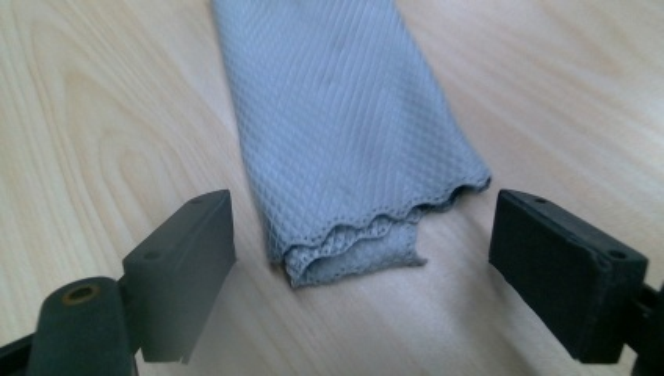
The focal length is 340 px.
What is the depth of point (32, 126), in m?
0.131
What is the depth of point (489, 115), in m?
0.126
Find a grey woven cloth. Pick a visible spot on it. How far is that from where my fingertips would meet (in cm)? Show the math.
Where the fingertips would meet: pixel (358, 207), depth ≈ 11.2 cm
Grey woven cloth: pixel (360, 157), depth ≈ 11.0 cm
Ahead = object depth − fingertip depth = 11.0 − 11.2 = -0.2 cm
Right of the fingertips ≈ 0.1 cm
Down from the fingertips ≈ -1.6 cm
Distance = √(ahead² + right² + down²) = √((-0.2)² + 0.1² + (-1.6)²) = 1.6 cm
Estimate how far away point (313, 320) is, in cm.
9.8
